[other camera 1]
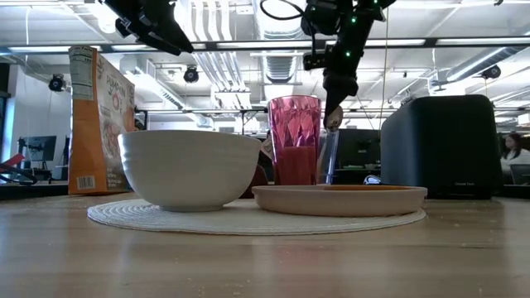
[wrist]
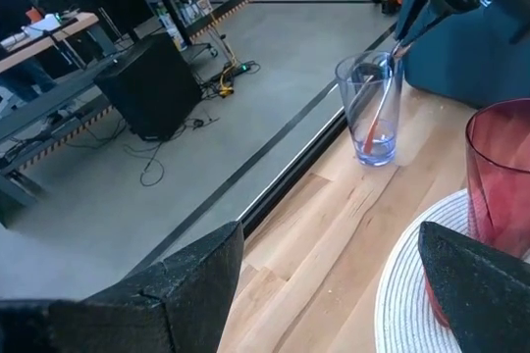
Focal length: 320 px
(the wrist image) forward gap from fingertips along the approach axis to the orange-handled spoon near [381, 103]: 13 inches
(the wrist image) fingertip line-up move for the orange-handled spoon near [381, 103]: right by 4 inches, up by 0 inches
